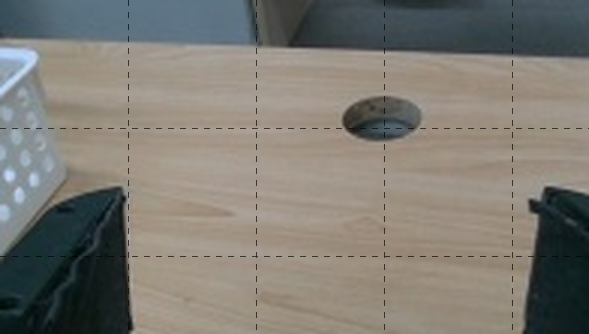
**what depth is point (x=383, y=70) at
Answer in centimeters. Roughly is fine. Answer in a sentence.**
Looking through the camera, point (x=383, y=70) is about 46 cm away.

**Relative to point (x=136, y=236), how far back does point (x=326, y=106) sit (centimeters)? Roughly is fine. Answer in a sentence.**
The difference in camera distance, point (x=326, y=106) minus point (x=136, y=236), is 8 cm.

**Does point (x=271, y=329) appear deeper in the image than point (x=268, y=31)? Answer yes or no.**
no

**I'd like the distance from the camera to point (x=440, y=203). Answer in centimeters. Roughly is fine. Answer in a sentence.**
Seen from the camera, point (x=440, y=203) lies at a depth of 35 cm.

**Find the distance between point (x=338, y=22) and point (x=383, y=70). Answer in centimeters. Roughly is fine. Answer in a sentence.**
The straight-line distance between point (x=338, y=22) and point (x=383, y=70) is 137 cm.

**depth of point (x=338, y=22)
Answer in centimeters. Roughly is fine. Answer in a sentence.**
From the viewpoint of this photo, point (x=338, y=22) is 179 cm away.

